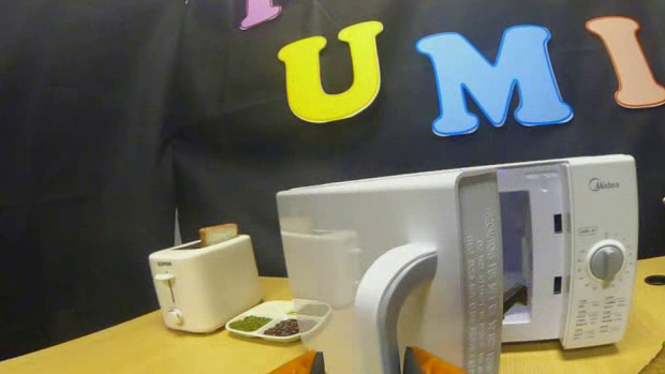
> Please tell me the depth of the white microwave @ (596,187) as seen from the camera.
Approximately 26.6 cm.
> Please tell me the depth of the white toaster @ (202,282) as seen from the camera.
Approximately 54.2 cm.
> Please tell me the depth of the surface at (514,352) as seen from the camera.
Approximately 33.3 cm.
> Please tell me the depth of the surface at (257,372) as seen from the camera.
Approximately 38.6 cm.
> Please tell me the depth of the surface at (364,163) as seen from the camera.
Approximately 88.5 cm.
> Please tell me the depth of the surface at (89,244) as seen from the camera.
Approximately 84.6 cm.
